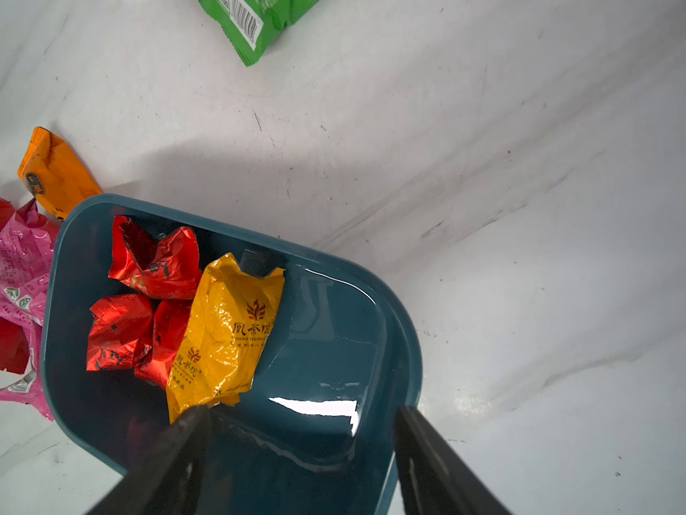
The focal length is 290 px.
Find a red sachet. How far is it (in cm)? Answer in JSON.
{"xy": [119, 346], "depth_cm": 19.8}
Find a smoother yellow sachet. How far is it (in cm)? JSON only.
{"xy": [236, 301], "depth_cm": 17.0}
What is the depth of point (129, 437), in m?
0.209
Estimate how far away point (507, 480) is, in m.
0.178
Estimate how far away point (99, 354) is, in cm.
20.3
